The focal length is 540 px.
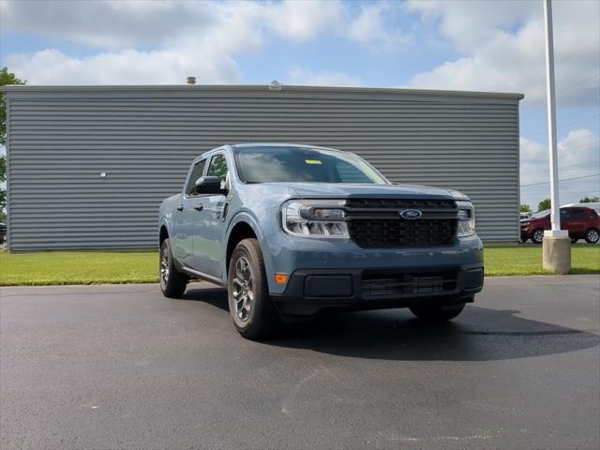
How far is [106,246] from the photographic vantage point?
17.5m

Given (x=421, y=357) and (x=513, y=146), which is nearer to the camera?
(x=421, y=357)

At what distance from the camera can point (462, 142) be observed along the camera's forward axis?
18.8 meters

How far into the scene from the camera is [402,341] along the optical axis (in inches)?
184

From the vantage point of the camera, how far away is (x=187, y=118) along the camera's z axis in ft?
57.9

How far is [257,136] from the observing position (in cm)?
1791

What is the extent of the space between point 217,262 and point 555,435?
3.57 m

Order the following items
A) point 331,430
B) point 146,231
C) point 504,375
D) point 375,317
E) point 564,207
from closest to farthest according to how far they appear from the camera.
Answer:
point 331,430 < point 504,375 < point 375,317 < point 146,231 < point 564,207

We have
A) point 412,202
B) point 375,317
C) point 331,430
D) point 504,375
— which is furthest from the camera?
point 375,317

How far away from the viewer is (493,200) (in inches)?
748

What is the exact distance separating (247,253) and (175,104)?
1406cm

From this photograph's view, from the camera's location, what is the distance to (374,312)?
20.1ft

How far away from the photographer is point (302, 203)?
4254 mm

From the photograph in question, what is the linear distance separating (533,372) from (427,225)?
4.62 feet

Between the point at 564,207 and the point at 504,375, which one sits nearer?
the point at 504,375

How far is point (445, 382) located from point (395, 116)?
1578 centimetres

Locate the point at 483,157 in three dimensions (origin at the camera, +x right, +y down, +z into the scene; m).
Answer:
(6.45, -2.39, 18.83)

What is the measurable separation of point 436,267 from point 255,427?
222 centimetres

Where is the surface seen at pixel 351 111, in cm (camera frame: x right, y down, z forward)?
(174, -388, 1823)

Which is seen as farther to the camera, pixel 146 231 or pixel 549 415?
pixel 146 231

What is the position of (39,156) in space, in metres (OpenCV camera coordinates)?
(-8.38, -2.22, 17.23)

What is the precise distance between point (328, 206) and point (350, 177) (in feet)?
5.50

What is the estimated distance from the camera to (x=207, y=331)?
16.9 ft
